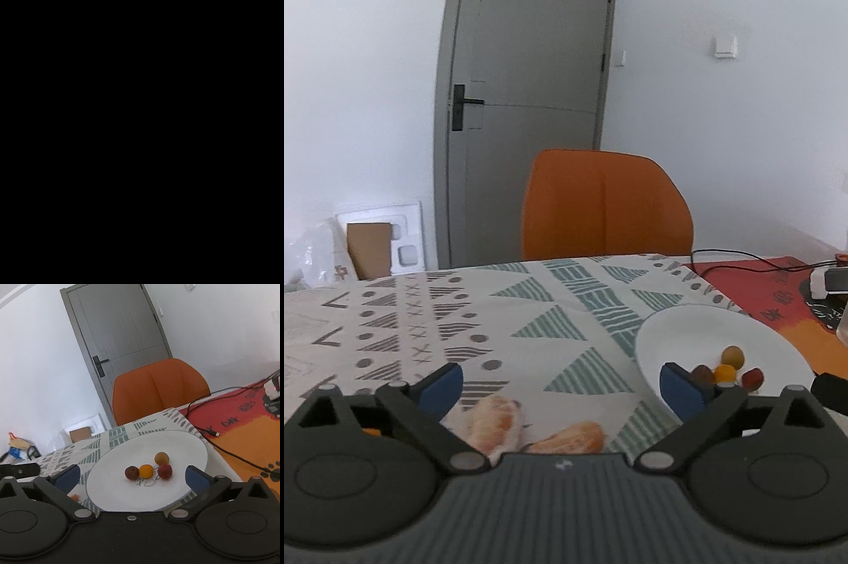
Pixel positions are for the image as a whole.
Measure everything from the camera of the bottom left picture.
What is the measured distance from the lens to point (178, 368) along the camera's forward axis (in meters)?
0.794

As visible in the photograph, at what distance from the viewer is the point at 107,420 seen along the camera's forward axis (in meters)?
1.809

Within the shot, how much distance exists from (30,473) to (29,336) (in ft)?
6.298

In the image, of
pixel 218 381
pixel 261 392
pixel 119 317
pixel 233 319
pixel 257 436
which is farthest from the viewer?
pixel 119 317

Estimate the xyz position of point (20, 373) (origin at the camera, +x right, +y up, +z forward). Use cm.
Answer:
(-137.8, 59.6, 146.9)

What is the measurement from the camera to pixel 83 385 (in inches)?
65.15

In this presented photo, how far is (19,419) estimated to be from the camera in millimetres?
1630

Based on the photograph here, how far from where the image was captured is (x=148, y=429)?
468 mm

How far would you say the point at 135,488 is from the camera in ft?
0.866

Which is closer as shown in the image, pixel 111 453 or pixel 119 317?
pixel 111 453

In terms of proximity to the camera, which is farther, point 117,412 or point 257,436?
point 117,412

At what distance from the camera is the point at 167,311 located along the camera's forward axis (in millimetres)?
1257

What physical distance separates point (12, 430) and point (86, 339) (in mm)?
1456

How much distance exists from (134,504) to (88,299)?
6.327ft

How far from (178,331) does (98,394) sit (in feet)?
3.385

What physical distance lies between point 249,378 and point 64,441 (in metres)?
1.718

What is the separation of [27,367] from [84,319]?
0.845 m

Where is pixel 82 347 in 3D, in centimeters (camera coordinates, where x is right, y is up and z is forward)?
(-59.0, 80.5, 151.8)

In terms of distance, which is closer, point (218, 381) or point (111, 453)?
point (111, 453)

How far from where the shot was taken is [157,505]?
8.01 inches

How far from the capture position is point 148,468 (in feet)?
0.885

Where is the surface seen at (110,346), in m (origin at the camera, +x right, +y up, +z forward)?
(-0.301, 0.808, 1.570)

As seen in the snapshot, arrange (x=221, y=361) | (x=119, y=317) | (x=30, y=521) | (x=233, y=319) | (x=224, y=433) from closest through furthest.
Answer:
(x=30, y=521) < (x=224, y=433) < (x=233, y=319) < (x=221, y=361) < (x=119, y=317)
